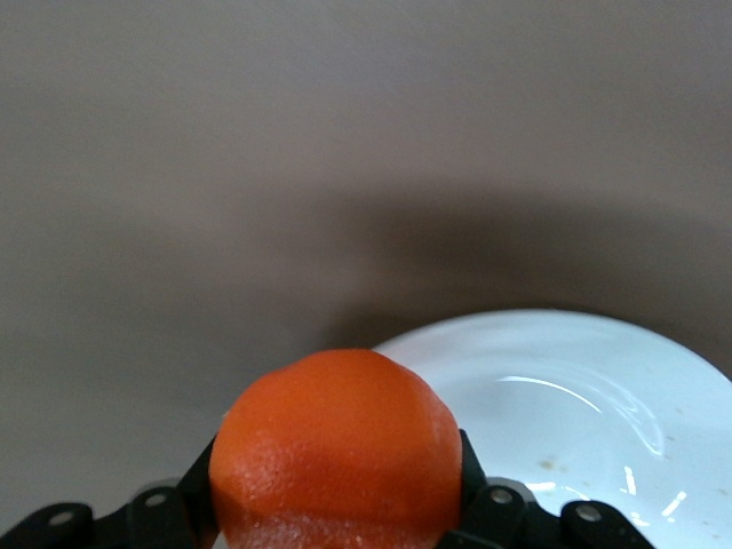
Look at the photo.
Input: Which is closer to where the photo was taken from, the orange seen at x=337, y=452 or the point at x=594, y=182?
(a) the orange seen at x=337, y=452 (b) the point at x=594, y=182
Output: (a)
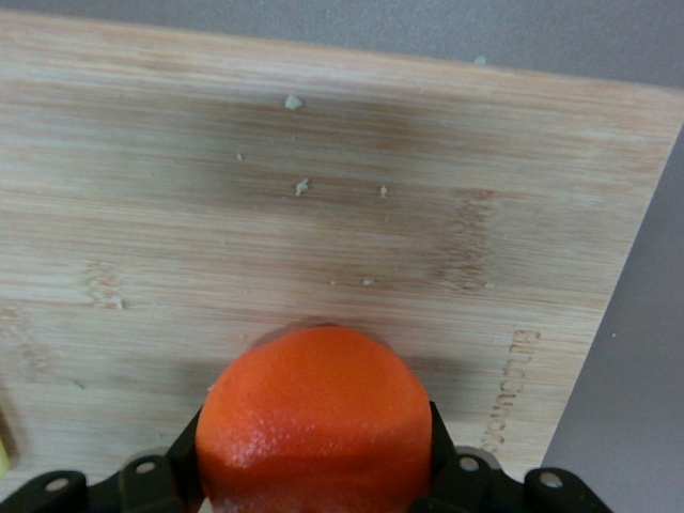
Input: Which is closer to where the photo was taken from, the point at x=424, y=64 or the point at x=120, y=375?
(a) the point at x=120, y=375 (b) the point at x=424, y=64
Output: (b)
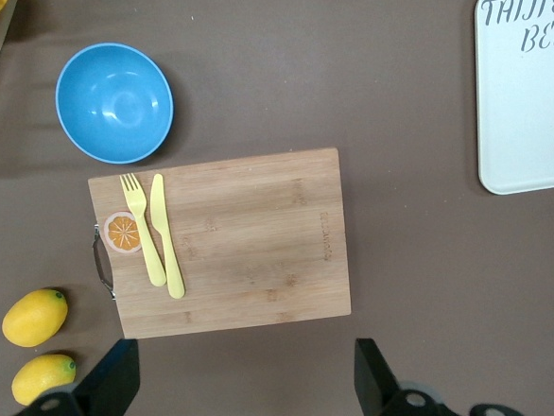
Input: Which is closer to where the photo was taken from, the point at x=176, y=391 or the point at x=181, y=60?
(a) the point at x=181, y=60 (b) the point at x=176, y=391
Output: (a)
